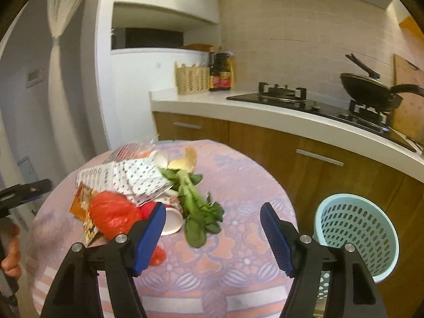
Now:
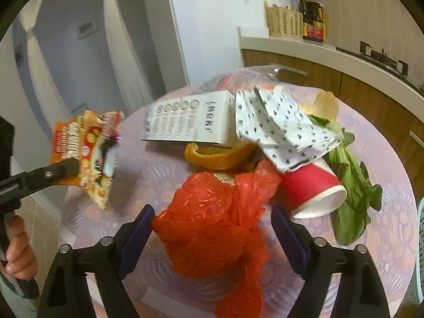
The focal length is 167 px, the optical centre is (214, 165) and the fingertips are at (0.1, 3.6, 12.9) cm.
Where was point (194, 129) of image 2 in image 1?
[99, 186]
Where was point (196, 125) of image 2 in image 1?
[100, 184]
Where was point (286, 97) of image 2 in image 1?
[146, 161]
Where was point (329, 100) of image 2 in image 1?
[192, 153]
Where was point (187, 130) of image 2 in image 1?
[96, 187]
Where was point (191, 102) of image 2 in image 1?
[98, 169]
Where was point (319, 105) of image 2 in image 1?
[188, 157]
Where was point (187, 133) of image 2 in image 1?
[96, 188]
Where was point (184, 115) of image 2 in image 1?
[95, 178]
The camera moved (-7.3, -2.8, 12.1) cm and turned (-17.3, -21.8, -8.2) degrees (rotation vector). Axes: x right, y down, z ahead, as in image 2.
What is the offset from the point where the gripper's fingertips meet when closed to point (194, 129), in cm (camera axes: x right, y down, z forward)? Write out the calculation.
In image 1: (99, 186)
Lens distortion: too large to triangulate
Estimated depth ≈ 16.4 cm
Right of the camera = (x − centre x) × depth / focal length = (194 − 214) × 16.4 / 167 = -2.0 cm
Down from the camera = (y − centre y) × depth / focal length = (129 − 165) × 16.4 / 167 = -3.5 cm
Offset = (right, down, depth) − fingertips = (-2.0, -3.5, 16.4) − (0.1, 3.6, 12.9) = (-2.1, -7.1, 3.5) cm
Between the fingers? no
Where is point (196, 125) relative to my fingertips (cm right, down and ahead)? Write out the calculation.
In image 1: (100, 184)
Lens distortion: too large to triangulate
Estimated depth ≈ 16.4 cm
Right of the camera = (x − centre x) × depth / focal length = (196 − 214) × 16.4 / 167 = -1.8 cm
Down from the camera = (y − centre y) × depth / focal length = (125 − 165) × 16.4 / 167 = -3.9 cm
Offset = (right, down, depth) − fingertips = (-1.8, -3.9, 16.4) − (0.1, 3.6, 12.9) = (-1.9, -7.5, 3.5) cm
Between the fingers? no
